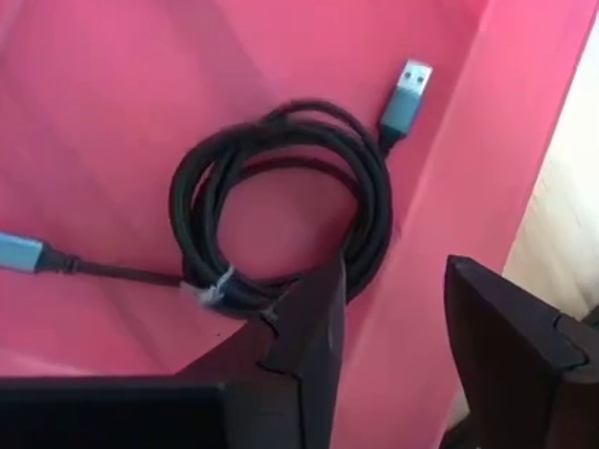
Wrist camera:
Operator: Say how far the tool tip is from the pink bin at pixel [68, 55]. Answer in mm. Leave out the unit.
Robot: 152
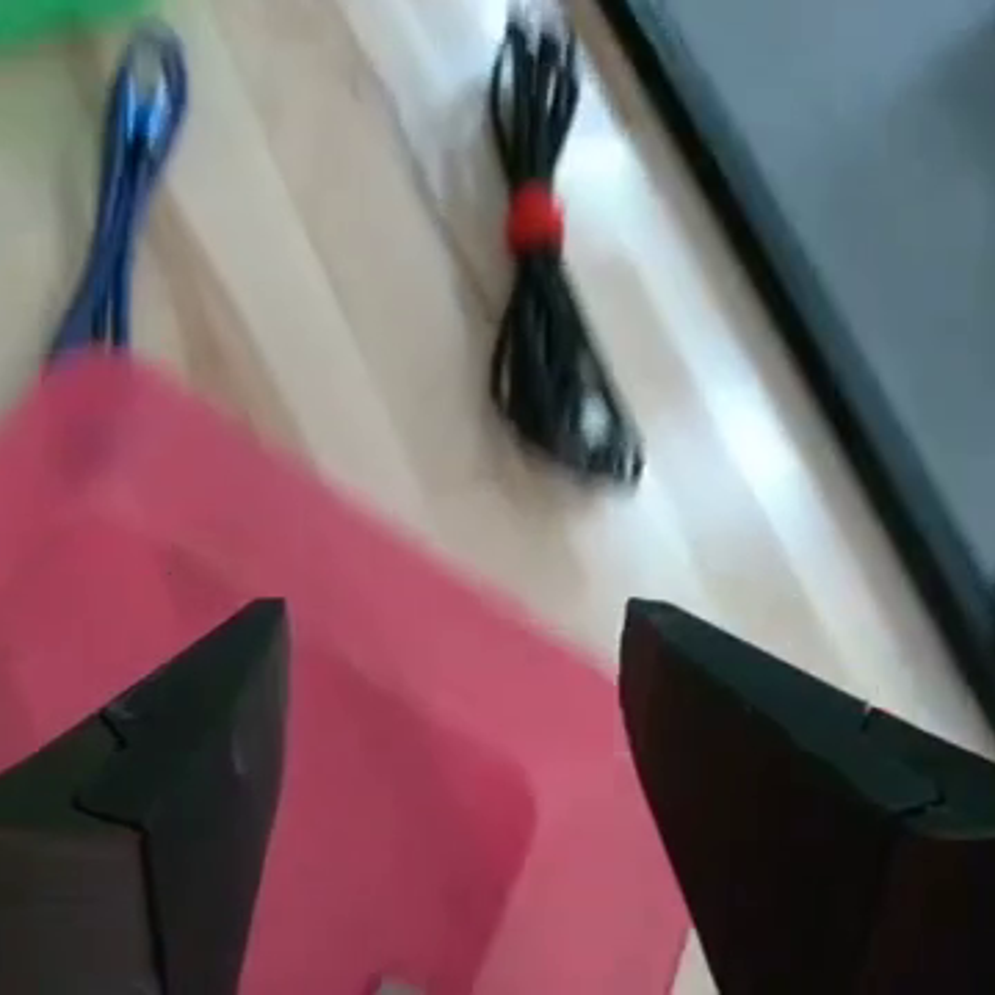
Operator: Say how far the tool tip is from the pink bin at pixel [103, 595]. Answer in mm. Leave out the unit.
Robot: 164
